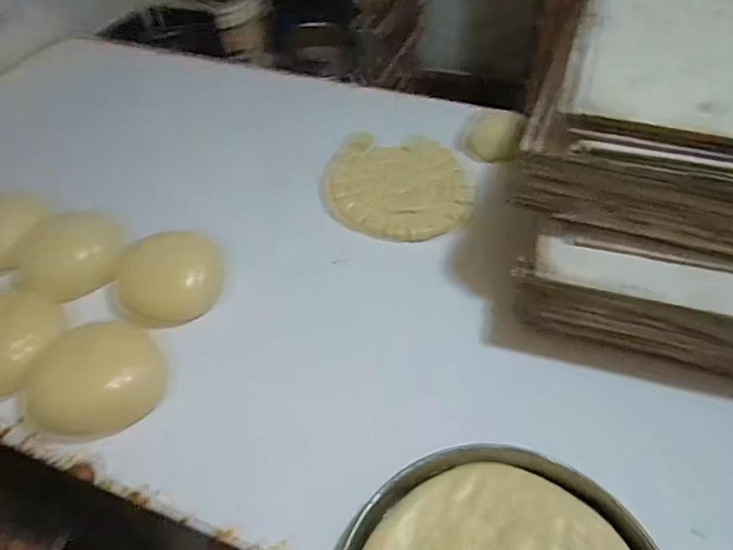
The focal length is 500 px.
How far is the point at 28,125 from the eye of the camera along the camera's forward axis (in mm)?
1206

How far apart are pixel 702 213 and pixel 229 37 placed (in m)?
1.62

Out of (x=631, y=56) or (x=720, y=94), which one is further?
(x=631, y=56)

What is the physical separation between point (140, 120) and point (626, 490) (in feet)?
4.65

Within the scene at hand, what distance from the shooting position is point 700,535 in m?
0.67

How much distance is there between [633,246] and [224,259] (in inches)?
23.31

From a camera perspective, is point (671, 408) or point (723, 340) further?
point (671, 408)

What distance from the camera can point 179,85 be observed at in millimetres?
1423

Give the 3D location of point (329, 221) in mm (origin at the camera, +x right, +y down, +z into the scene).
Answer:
(-67, -97, 893)

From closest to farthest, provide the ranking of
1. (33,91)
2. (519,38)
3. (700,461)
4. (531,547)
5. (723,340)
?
(531,547) → (723,340) → (700,461) → (33,91) → (519,38)

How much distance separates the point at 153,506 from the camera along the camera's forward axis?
23.38 inches

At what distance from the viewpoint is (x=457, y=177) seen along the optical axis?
0.94 meters

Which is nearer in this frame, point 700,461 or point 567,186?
point 567,186

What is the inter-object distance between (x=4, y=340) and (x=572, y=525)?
31.28 inches

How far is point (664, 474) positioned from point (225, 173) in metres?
1.29

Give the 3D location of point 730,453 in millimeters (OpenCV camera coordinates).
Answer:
(500, 244, 674)

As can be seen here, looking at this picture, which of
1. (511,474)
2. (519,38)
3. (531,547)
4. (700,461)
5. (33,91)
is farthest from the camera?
(519,38)

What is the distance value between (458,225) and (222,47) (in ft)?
4.18

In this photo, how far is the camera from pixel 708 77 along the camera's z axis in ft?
1.88

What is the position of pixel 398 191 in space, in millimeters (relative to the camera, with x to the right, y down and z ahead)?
(59, -154, 921)

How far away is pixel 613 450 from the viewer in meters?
0.76

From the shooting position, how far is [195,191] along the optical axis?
145.2 cm

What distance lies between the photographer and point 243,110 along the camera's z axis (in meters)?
1.48
